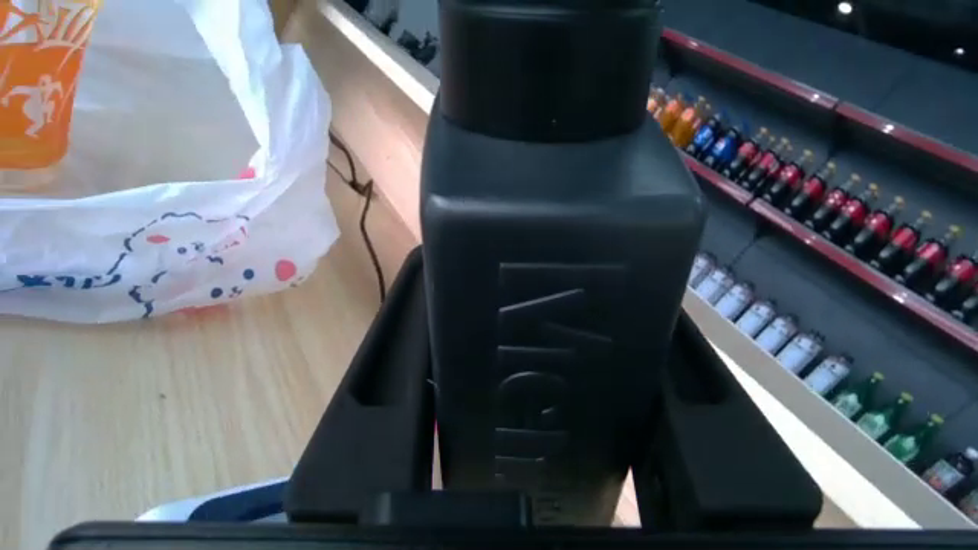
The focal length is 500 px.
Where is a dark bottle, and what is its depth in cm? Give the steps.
Location: (566, 205)
Endpoints: (424, 262), (691, 262)
Span in pixels = 691 - 424 = 267 px
Physical span ≈ 3.5 cm
Depth = focal length × physical span / span in pixels = 500 × 3.5 / 267 = 6.6 cm
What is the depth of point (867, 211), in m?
1.464
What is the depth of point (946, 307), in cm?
133.3
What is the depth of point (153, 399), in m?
0.258
